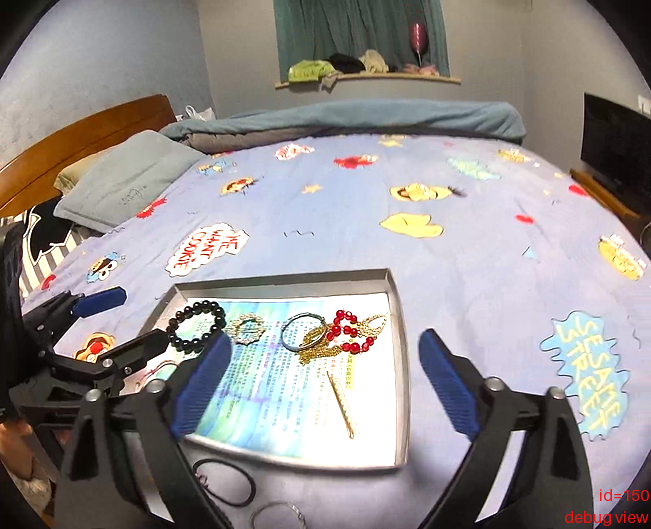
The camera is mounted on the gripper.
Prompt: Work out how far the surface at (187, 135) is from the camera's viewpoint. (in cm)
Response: 107.4 cm

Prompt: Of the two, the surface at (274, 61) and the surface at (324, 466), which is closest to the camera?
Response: the surface at (324, 466)

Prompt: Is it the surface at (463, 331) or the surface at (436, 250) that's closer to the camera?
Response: the surface at (463, 331)

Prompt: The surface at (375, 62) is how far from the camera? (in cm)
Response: 168.0 cm

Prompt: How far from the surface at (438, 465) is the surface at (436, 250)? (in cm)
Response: 26.8 cm

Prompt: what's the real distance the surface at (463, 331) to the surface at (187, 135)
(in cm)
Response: 144.8 cm

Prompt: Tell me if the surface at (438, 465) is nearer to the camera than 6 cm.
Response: no

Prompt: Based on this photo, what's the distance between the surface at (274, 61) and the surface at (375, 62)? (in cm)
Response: 89.6 cm

